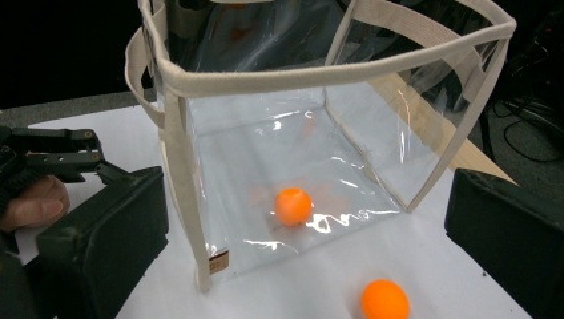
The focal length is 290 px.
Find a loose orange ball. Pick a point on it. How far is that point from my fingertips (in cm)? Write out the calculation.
Where the fingertips would meet: pixel (304, 175), depth ~ 11.2 cm
Loose orange ball: pixel (385, 301), depth ~ 24.4 cm
Ahead = object depth - fingertip depth = 24.4 - 11.2 = 13.2 cm
Right of the fingertips ~ 7.9 cm
Down from the fingertips ~ 11.4 cm
Distance = sqrt(ahead**2 + right**2 + down**2) = sqrt(13.2**2 + 7.9**2 + 11.4**2) = 19.1 cm
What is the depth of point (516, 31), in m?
1.304
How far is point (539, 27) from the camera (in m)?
1.350
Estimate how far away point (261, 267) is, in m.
0.285
